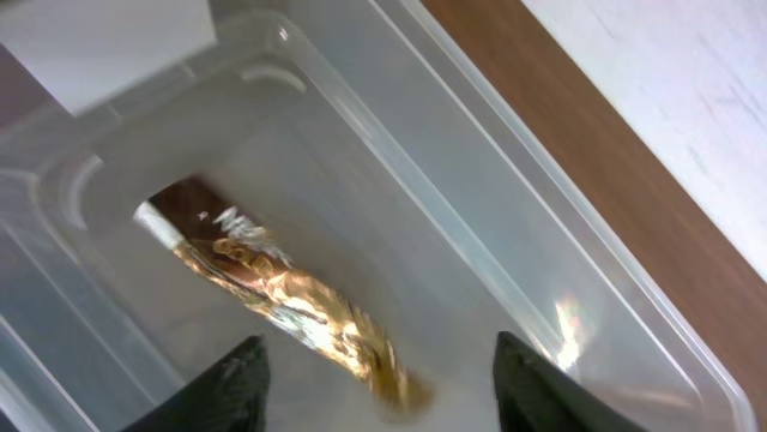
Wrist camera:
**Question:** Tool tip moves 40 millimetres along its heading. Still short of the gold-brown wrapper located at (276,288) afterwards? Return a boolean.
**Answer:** true

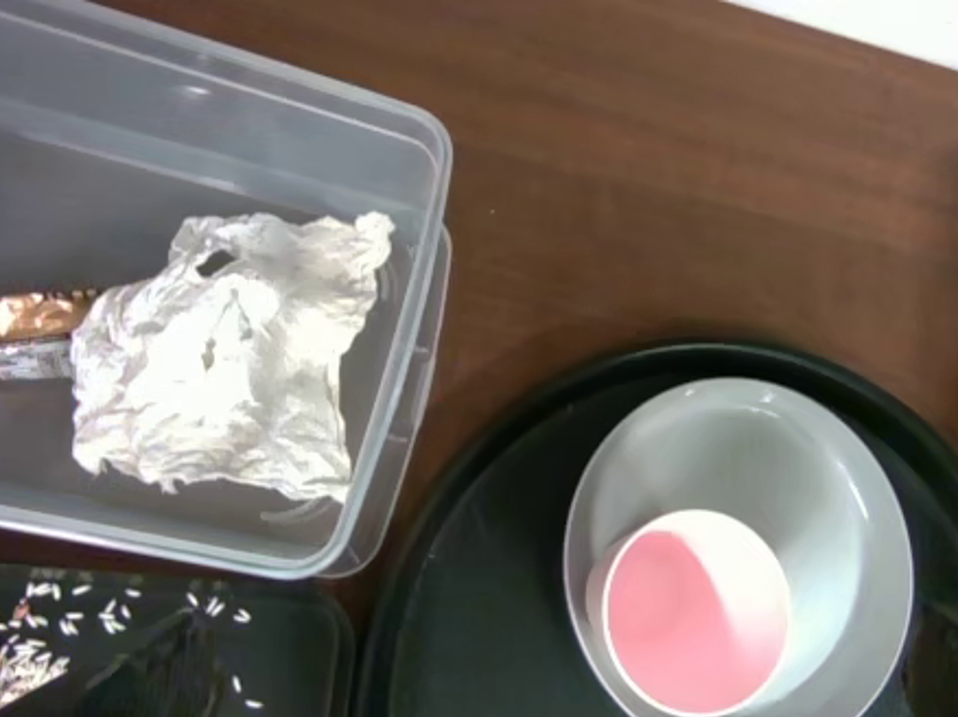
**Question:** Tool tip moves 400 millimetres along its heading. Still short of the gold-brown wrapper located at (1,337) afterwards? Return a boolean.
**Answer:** false

